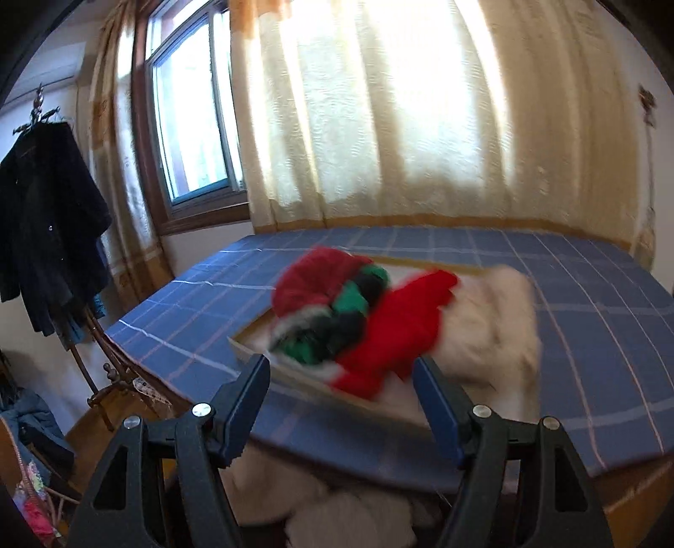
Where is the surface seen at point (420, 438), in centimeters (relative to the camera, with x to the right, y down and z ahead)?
(6.1, 11.3, 16.8)

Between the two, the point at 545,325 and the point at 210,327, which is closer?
the point at 545,325

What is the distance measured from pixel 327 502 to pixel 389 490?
11.8 centimetres

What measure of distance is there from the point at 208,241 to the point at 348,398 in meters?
1.035

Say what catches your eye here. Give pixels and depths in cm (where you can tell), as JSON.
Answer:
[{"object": "shallow beige tray", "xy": [295, 375], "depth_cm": 21.8}, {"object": "cream curtain", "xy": [379, 127], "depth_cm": 51.0}, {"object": "blue checked cloth", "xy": [590, 321]}]

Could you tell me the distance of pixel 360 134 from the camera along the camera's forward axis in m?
0.537

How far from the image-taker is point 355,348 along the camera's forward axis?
0.714ft

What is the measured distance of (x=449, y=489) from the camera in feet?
0.417

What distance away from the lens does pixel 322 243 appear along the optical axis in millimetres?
610

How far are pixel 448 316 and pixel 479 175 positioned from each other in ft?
1.416

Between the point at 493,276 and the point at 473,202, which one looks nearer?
the point at 493,276

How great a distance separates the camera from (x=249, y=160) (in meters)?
0.676

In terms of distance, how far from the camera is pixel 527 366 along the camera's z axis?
15.9cm

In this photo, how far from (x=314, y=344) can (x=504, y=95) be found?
60.0cm

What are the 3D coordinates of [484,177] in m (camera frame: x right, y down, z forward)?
(0.326, -0.255, 0.480)

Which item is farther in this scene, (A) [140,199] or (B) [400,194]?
(A) [140,199]

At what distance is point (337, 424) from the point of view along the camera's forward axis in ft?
0.640

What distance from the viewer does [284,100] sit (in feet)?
1.768
